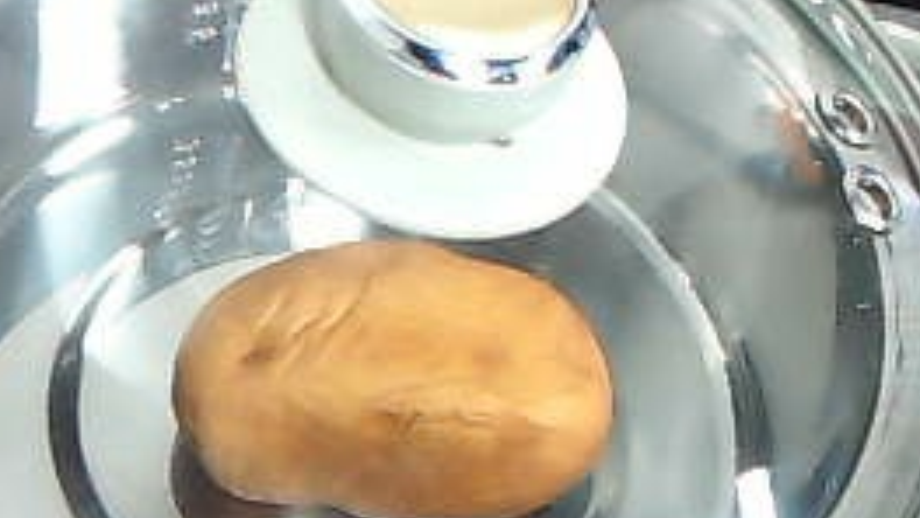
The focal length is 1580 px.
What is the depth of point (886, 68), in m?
0.373
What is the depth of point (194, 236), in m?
0.408
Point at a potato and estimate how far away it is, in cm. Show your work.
Pixel: (372, 379)
Endpoints: (176, 383), (610, 383)
Apparent span = 610 - 176 = 434 px
Real span: about 9.2 cm
Distance = focal length * real span / apparent span = 1580 * 9.2 / 434 = 33.5 cm
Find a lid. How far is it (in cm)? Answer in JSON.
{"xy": [5, 134], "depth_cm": 34.8}
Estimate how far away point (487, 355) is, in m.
0.338
